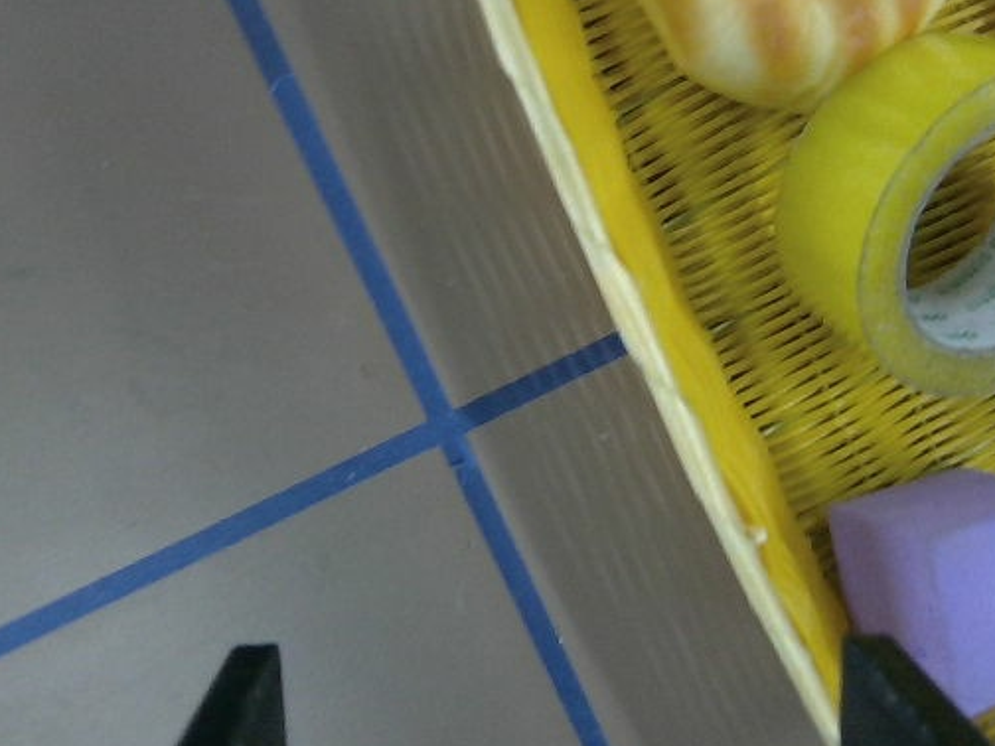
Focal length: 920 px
Query: With the gripper held still, toward which side of the image should the croissant be moved to come in line with it?
Result: Left
Query: With the gripper held still, toward which side of the image should the yellow basket near (784, 417) be moved to come in line with it?
Result: Left
Query: In image coordinates, must the yellow basket near (784, 417) move up or down to reach the croissant?
Result: Up
